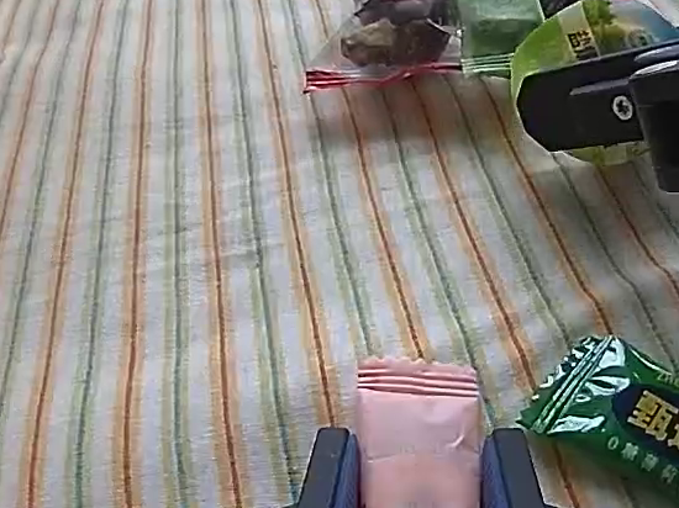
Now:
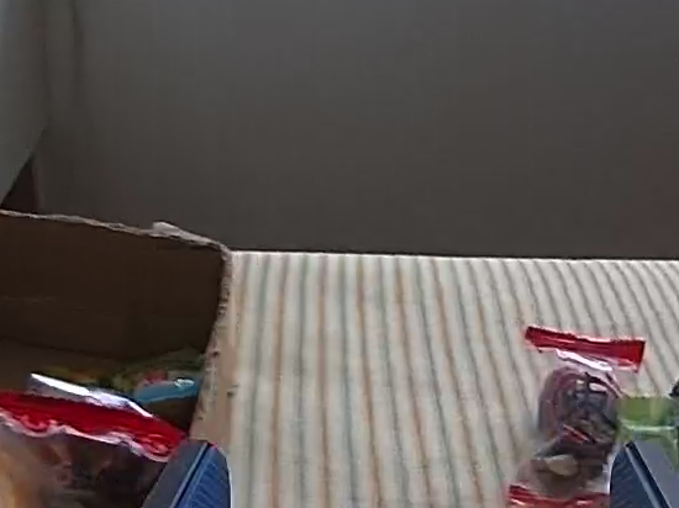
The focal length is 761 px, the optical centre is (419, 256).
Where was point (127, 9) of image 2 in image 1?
out of view
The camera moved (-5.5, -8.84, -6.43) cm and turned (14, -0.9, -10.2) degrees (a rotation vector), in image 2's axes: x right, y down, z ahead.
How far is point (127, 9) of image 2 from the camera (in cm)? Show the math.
Match in image 1: out of view, so can't triangulate
Depth: about 70.1 cm
